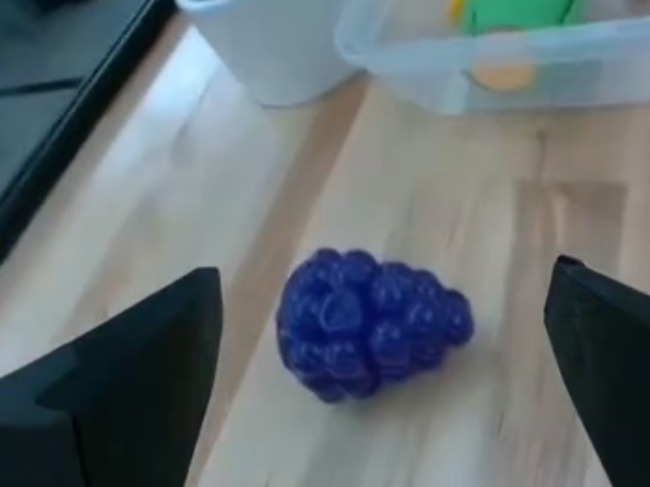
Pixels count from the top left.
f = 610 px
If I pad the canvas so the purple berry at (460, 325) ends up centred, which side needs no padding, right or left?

left

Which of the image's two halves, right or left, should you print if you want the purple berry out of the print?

left

